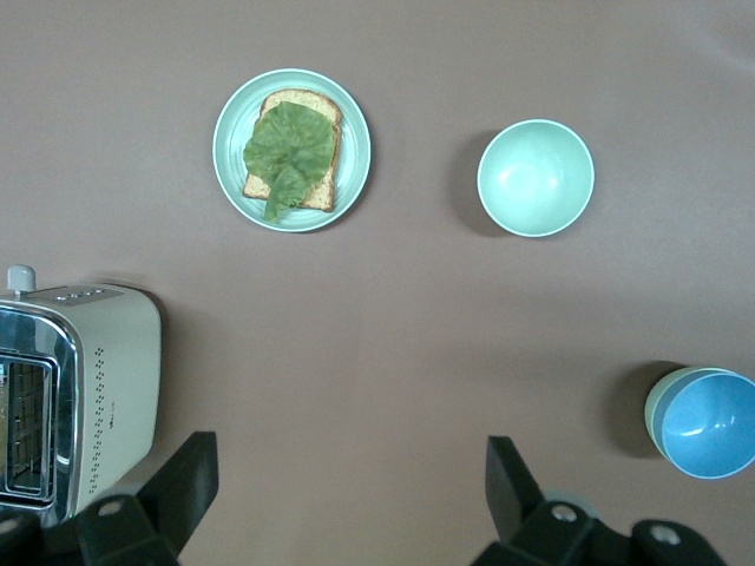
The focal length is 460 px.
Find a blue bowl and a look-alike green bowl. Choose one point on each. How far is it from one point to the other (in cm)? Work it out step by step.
Blue bowl: at (701, 415), depth ≈ 58.9 cm
Look-alike green bowl: at (536, 173), depth ≈ 56.9 cm
Gap across the image ≈ 38.1 cm
Depth gap = 58.9 − 56.9 = 2.0 cm
Total distance = √(gap across the image² + depth gap²) = √(38.1² + 2.0²) = 38.2 cm
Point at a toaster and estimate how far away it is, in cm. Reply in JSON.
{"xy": [79, 344], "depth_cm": 45.5}
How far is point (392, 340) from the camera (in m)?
0.614
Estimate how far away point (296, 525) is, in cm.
65.4
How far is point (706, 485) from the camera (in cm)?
61.8
